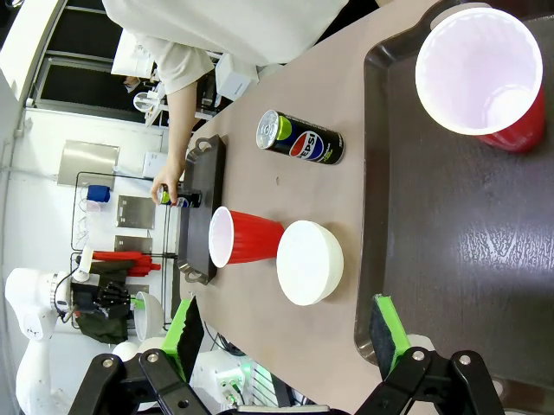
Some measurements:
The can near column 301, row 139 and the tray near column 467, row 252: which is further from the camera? The can
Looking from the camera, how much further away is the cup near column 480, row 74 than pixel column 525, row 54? Around 55 mm
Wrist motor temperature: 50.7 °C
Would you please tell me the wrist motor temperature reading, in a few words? 50.7 °C
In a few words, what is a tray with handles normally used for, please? Carrying or serving items.
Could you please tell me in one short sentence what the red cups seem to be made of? The red cups seem to be made of plastic.
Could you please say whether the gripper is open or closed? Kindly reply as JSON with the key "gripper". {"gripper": "open"}
